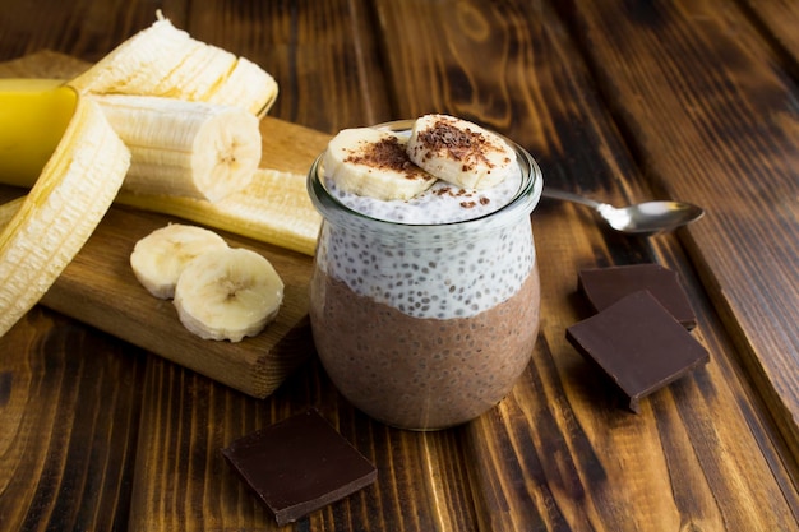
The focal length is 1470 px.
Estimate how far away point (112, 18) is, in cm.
71.7
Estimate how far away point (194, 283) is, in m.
0.501
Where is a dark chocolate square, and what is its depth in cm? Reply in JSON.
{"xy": [299, 466], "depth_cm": 45.7}
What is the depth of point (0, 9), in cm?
72.5
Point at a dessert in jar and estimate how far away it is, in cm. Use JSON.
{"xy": [425, 268], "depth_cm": 44.1}
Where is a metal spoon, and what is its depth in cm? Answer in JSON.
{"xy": [637, 213], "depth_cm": 56.5}
